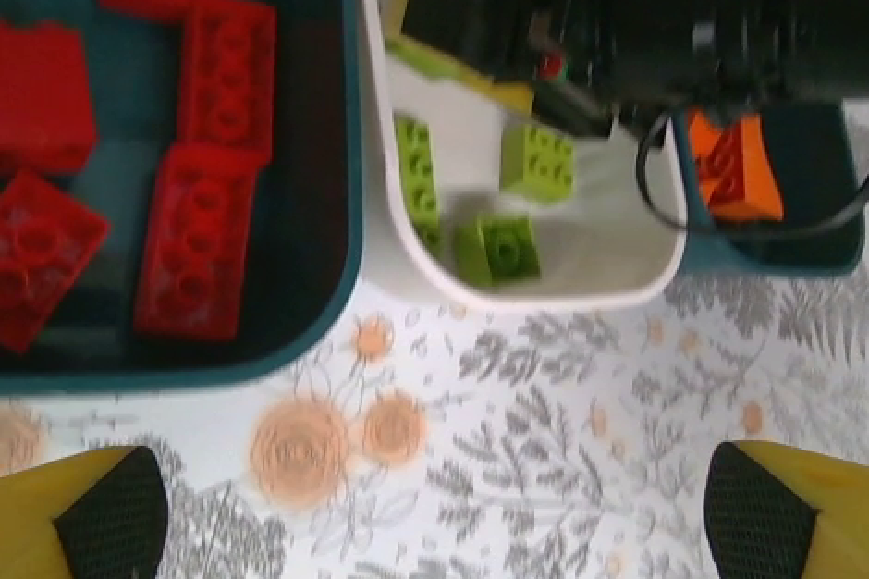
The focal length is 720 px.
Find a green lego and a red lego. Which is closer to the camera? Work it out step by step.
Green lego: pixel (535, 156), depth: about 35.3 cm
Red lego: pixel (34, 241), depth: about 22.3 cm
Depths: 22.3 < 35.3
Closer to the camera: red lego
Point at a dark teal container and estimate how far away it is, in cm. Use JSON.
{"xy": [807, 137], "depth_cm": 45.3}
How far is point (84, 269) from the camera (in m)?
0.248
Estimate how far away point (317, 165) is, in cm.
25.6
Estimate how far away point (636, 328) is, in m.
0.395
